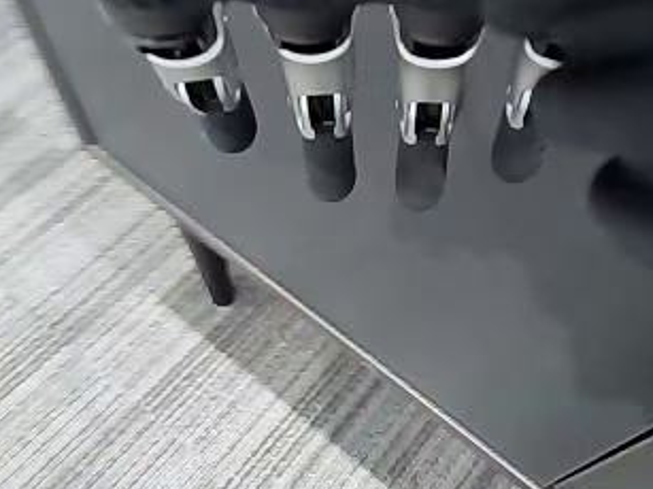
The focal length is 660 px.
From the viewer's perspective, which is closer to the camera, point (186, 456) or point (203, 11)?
point (203, 11)

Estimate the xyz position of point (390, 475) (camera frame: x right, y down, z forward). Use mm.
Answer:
(63, 231, 649)

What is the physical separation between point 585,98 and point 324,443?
0.635 meters

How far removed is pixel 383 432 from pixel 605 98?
2.103 feet

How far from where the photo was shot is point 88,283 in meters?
0.756

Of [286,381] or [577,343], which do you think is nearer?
[577,343]

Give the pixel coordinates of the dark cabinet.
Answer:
[409, 281]

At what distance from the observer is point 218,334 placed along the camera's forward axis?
72.5cm

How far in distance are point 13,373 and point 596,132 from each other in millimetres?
735

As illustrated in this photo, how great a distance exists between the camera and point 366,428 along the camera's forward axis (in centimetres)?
67.3

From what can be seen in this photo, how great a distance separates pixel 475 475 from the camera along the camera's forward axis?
649 mm

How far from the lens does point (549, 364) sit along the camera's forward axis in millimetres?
310

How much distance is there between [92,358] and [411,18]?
66.2 cm

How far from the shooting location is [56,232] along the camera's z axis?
2.590 ft

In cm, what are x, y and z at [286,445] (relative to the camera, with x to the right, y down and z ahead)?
(-4.0, 20.2, 66.3)

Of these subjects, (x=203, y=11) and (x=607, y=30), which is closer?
(x=607, y=30)

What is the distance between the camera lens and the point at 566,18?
0.204 feet

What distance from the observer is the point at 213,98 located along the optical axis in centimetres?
15.0
